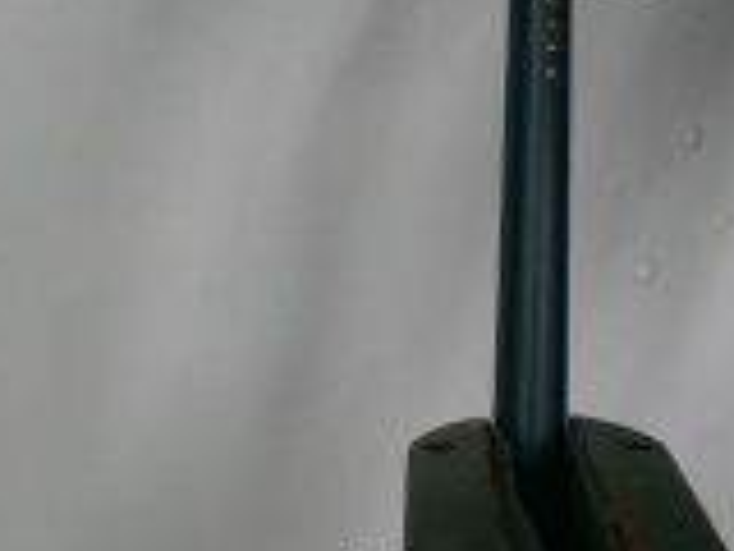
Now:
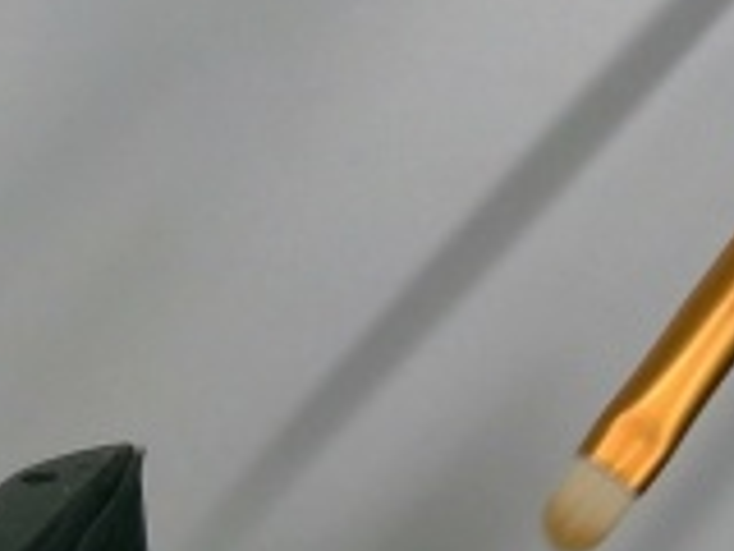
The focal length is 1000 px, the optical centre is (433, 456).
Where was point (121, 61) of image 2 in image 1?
out of view
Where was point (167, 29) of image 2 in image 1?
out of view
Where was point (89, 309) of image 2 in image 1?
out of view
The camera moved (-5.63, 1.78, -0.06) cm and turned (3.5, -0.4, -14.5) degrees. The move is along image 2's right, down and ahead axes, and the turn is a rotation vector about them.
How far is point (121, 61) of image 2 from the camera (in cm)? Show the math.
Match in image 1: out of view, so can't triangulate
Estimated depth ~ 15.5 cm
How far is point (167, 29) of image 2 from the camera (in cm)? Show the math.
Match in image 1: out of view, so can't triangulate
Estimated depth ~ 15.5 cm
